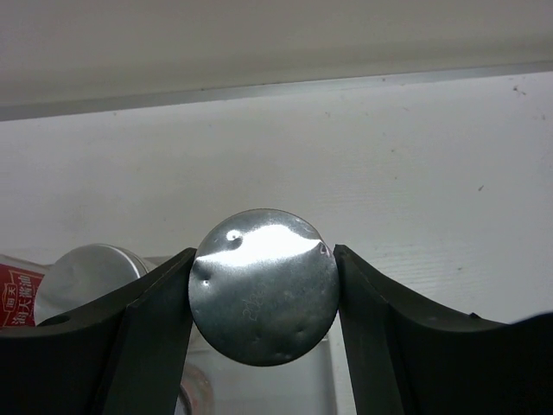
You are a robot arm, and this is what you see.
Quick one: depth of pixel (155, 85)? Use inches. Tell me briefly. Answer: The distance from the camera to pixel (155, 85) is 16.4 inches.
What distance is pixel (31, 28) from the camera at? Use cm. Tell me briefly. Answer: Measured from the camera, pixel (31, 28) is 33.0 centimeters away.
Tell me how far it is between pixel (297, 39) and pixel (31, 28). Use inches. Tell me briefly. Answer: As the crow flies, pixel (297, 39) to pixel (31, 28) is 10.5 inches.
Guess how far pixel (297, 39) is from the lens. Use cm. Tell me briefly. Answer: The range from the camera to pixel (297, 39) is 36.8 centimeters.
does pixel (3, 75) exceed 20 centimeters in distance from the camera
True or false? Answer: true
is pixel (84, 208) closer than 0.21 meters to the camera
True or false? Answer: false
